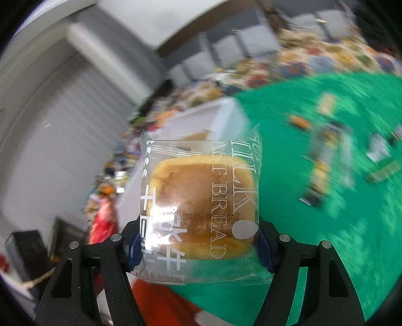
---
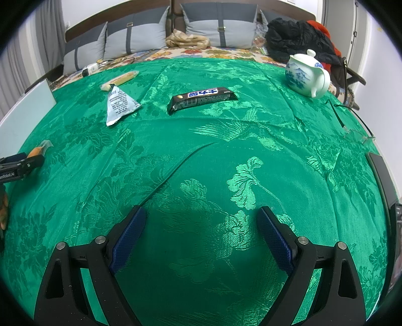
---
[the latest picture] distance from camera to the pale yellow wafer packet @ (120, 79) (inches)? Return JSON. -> {"answer_in": 11.1}
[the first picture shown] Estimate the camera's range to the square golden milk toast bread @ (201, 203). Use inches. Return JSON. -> {"answer_in": 3.4}
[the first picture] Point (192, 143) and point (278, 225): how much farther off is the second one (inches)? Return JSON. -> {"answer_in": 5.2}
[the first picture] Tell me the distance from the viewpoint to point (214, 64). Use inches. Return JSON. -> {"answer_in": 46.0}
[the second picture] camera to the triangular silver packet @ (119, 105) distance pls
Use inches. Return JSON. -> {"answer_in": 7.1}
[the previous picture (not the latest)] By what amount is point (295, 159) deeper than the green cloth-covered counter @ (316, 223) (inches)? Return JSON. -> {"answer_in": 3.8}
